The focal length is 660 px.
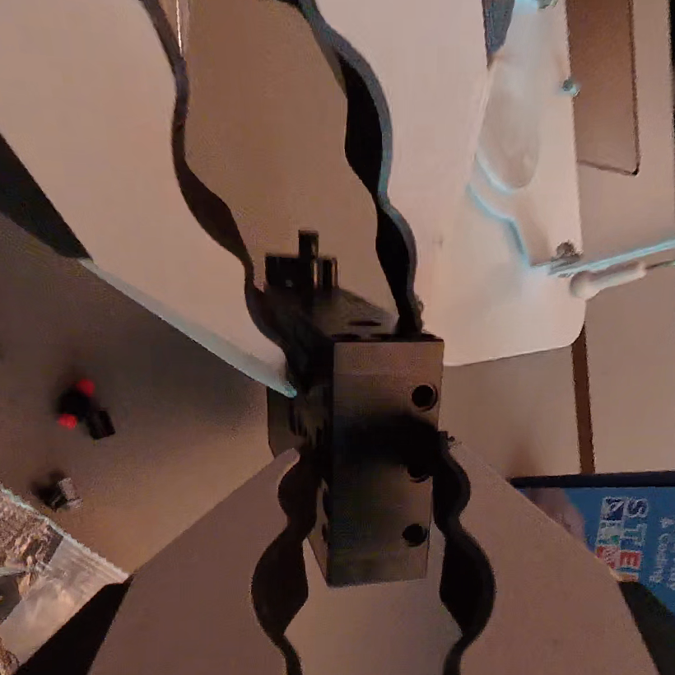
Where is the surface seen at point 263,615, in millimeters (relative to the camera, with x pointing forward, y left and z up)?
(82, 10, -37)

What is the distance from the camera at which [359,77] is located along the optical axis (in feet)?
0.405

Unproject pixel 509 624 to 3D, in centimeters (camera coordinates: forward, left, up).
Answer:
(7.8, -2.2, -3.7)

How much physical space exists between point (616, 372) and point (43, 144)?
0.437 m

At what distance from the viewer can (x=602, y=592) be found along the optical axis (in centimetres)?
8.4

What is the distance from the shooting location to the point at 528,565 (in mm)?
90

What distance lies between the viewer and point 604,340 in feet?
1.502

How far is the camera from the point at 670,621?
7.8cm

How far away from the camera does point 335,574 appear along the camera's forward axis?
13.8 cm

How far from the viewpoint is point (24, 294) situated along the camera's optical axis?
21.7cm

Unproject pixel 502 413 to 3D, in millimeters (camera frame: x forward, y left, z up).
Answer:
(371, -93, -45)

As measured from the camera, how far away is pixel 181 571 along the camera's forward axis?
9.0 centimetres

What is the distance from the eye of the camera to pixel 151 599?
0.278ft
